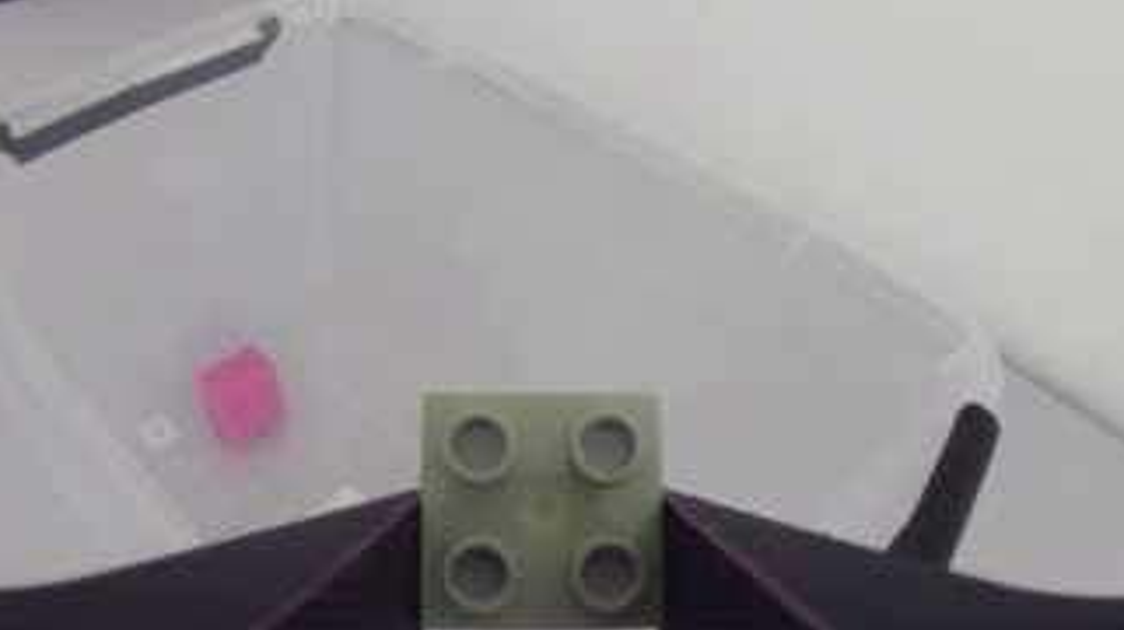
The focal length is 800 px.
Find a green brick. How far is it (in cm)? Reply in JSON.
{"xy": [540, 460], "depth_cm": 9.8}
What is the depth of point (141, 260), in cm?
28.4
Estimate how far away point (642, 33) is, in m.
0.529
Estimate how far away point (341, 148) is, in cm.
32.1
